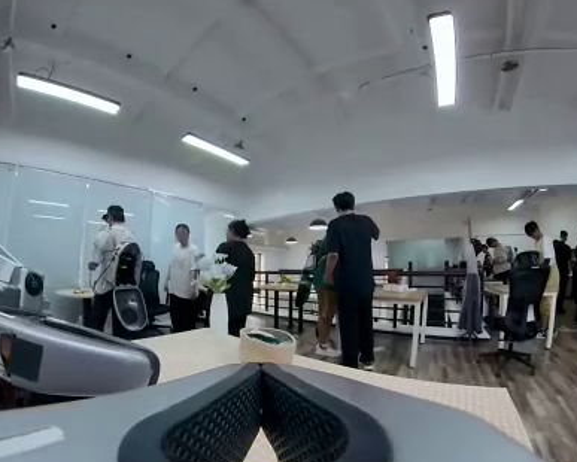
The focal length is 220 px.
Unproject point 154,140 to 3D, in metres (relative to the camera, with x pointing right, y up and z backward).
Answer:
(-2.361, 1.668, -3.506)

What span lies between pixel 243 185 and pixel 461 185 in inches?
170.44

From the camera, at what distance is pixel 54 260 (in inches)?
80.34

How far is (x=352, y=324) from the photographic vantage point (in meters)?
1.92

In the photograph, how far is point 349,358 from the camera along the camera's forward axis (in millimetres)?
1881

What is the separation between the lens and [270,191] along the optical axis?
4.85 meters

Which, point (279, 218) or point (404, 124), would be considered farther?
point (279, 218)

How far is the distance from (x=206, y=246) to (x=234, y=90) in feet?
9.39

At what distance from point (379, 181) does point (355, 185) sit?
16.11 inches

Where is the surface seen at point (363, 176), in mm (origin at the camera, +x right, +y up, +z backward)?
(1278, 933, -3788)

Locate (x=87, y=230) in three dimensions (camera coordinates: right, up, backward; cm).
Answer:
(-283.0, 6.0, -247.5)

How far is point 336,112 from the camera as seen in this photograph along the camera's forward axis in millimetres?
3589

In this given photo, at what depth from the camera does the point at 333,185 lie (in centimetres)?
407.1

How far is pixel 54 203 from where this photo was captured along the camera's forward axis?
6.958ft

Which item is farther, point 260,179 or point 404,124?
point 260,179

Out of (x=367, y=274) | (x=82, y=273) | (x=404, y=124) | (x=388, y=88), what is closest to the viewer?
(x=367, y=274)

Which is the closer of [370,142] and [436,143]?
[436,143]

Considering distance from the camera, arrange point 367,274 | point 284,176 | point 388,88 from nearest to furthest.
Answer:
1. point 367,274
2. point 388,88
3. point 284,176

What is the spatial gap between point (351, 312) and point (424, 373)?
1018 millimetres

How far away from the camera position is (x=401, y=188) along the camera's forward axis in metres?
3.42

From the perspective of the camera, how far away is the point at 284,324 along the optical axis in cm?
383.2

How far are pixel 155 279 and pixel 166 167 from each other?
2028 mm

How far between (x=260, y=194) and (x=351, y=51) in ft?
10.77
